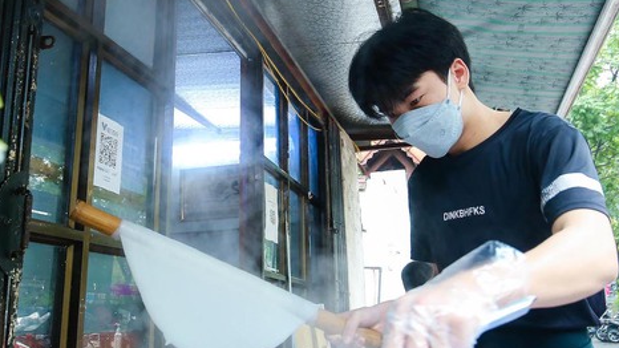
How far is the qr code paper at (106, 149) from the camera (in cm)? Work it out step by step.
Edge pixels: (110, 118), (106, 190)
Physical size ~ 29.6 cm
Size in pixels = sqrt((110 - 106)**2 + (190 - 118)**2) = 72 px
Focal length ~ 520 px
Distance = focal length * physical size / size in pixels = 520 * 29.6 / 72 = 213.8 cm
